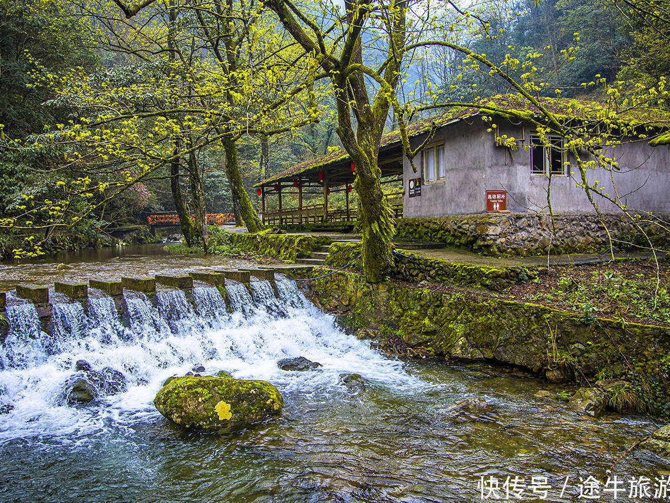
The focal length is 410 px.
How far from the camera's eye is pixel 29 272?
1149 centimetres

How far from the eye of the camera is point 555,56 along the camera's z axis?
36055 millimetres

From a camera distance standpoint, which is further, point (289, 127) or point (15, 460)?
point (289, 127)

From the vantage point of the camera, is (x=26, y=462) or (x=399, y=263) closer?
(x=26, y=462)

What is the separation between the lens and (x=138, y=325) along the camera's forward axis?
26.0 feet

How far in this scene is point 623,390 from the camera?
577 centimetres

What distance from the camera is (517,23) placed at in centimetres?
4091

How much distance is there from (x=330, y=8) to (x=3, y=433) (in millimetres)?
8022

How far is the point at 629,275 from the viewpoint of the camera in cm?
837

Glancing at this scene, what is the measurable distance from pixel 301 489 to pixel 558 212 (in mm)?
10774

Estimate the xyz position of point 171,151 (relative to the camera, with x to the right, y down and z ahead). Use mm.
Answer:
(-3656, -2235, 9020)

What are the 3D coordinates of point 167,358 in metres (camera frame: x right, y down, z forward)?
(-3.12, 1.99, 7.54)

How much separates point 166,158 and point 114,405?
422 centimetres

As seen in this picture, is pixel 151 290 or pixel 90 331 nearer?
pixel 90 331

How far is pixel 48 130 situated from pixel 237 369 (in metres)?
15.2

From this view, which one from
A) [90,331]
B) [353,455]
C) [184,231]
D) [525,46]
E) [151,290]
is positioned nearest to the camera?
[353,455]

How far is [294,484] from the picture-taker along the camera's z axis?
4058 millimetres

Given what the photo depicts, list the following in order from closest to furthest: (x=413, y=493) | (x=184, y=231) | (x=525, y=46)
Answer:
(x=413, y=493) < (x=184, y=231) < (x=525, y=46)

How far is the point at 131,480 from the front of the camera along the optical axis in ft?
13.8

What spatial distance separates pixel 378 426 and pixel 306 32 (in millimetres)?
7358

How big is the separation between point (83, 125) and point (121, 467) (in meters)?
7.94

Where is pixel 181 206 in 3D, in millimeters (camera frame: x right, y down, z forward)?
(-6909, -2020, 18233)

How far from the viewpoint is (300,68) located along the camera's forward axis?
10.1 metres
